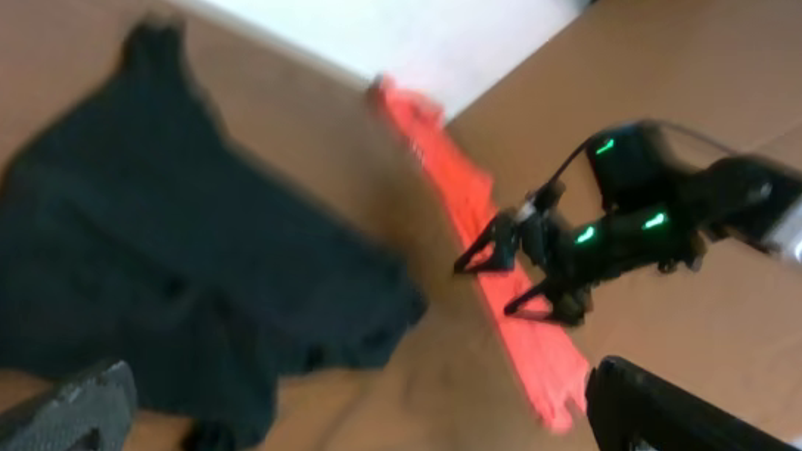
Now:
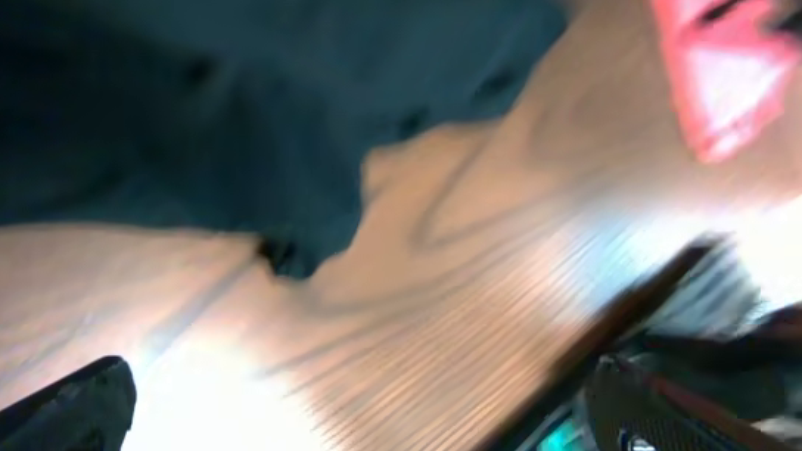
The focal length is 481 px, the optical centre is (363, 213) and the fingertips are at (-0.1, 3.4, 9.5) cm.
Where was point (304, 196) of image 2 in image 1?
[234, 393]
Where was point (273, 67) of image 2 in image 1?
[223, 297]
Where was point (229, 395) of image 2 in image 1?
out of view
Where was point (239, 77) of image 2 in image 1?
[200, 298]
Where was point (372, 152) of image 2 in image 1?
[283, 380]
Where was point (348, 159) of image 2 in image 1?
[268, 374]
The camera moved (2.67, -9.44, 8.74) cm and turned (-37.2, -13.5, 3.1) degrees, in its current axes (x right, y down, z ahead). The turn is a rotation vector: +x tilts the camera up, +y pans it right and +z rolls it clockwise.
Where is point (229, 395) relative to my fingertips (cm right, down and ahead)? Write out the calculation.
Same point in image 1: out of view, so can't triangulate
Depth ≈ 26.3 cm
Right of the camera ≈ -7.4 cm
Down from the camera ≈ 10.1 cm
From the fingertips = (right, down, depth) - fingertips = (-7.4, 10.1, 26.3) - (-0.1, 3.4, 9.5) = (-7.3, 6.7, 16.8) cm
Would closing now pinch that exact spot? no
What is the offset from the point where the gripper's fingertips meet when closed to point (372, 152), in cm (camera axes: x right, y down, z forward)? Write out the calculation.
Same point in image 1: (283, 380)
Lens distortion: small
With the camera's turn undone = (283, 380) rotated by (37.2, 13.5, -3.1) degrees = (402, 56)
Disparity in y = 56 - 152 = -96 px
Pixels from centre = 56 - 213 = -157 px
Depth = (focal length · move down - pixels from centre · move ahead) / disparity = (481 · (-9.44) - (-157) · 8.74) / (-96) = (-4540.64 - (-1372.18)) / (-96) = -3168.46 / (-96) = 33.0 cm
Right of the camera = (x - centre x) · depth / focal length = (372 - 363) · 33.0 / 481 = 0.6 cm
Down from the camera = (y - centre y) · depth / focal length = (152 - 213) · 33.0 / 481 = -4.2 cm
From the fingertips = (right, down, depth) - fingertips = (0.6, -4.2, 33.0) - (-0.1, 3.4, 9.5) = (0.7, -7.6, 23.5) cm
Would closing now pinch that exact spot? no
